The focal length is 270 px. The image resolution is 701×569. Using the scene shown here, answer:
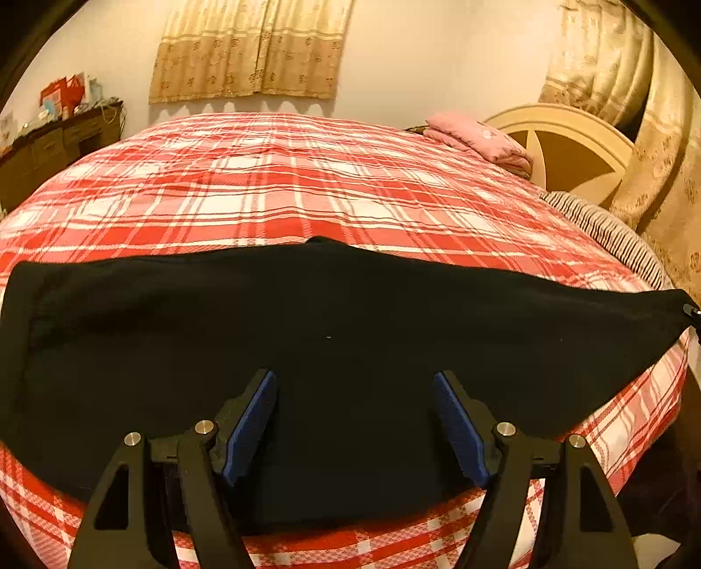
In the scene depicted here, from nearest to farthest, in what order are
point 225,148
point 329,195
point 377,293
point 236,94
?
1. point 377,293
2. point 329,195
3. point 225,148
4. point 236,94

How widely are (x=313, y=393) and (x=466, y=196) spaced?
0.45 meters

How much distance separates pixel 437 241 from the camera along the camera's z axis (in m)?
0.27

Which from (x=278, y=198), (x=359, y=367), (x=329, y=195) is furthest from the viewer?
(x=329, y=195)

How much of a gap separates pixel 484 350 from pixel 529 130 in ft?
5.59

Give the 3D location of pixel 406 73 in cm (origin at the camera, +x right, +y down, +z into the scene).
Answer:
(46.2, -194.7, 164.8)

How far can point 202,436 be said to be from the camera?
0.218 feet

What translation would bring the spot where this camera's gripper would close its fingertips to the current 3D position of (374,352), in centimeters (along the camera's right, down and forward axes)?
(1.2, -0.9, 0.6)

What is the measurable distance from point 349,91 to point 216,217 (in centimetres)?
223.1

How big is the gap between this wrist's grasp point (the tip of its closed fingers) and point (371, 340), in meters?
0.02

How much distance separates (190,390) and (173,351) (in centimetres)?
2.3

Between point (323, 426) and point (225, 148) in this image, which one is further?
point (225, 148)

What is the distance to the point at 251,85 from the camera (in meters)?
1.41

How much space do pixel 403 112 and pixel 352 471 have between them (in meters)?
2.55

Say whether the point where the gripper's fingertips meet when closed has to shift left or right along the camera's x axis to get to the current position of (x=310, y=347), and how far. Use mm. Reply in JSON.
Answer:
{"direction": "left", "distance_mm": 20}

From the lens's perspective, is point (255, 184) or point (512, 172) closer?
point (255, 184)

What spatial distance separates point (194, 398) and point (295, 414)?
1.81 inches

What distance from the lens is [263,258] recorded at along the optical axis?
6.26 inches

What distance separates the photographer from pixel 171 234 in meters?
0.19

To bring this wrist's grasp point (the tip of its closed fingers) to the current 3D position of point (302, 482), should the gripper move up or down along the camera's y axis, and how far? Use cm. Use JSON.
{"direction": "down", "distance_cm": 3.6}

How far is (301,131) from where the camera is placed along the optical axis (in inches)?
25.61

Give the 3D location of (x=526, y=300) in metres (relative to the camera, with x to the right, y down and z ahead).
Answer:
(0.151, -0.001, 0.199)

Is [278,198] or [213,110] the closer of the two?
[278,198]

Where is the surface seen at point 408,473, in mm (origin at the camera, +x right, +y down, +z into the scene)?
(23, 72, 95)

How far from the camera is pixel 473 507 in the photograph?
0.345ft

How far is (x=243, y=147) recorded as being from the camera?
42.4 centimetres

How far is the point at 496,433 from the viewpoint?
0.229 ft
